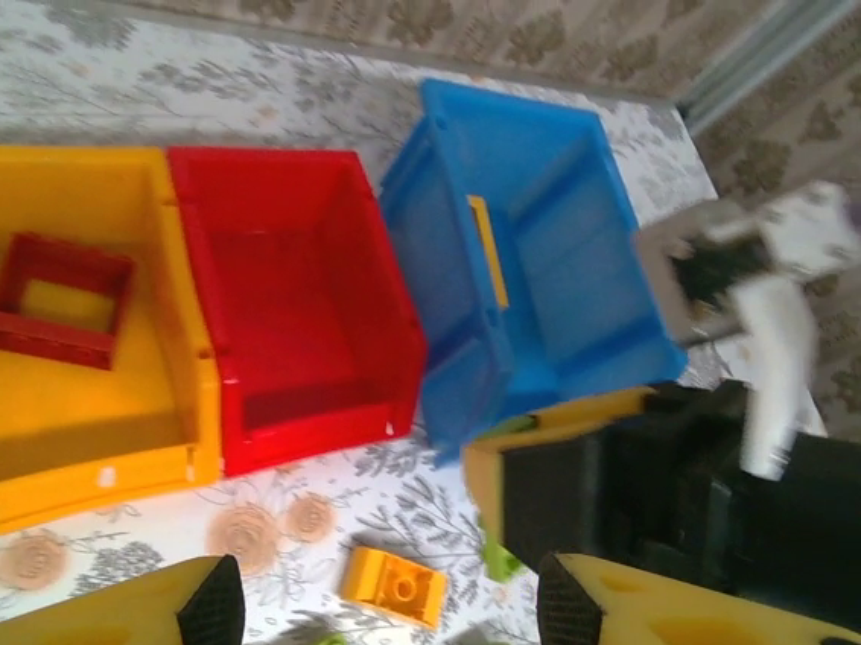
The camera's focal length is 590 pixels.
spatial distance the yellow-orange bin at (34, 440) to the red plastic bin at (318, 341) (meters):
0.178
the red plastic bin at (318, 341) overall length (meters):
0.180
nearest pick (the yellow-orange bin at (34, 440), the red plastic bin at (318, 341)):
yellow-orange bin
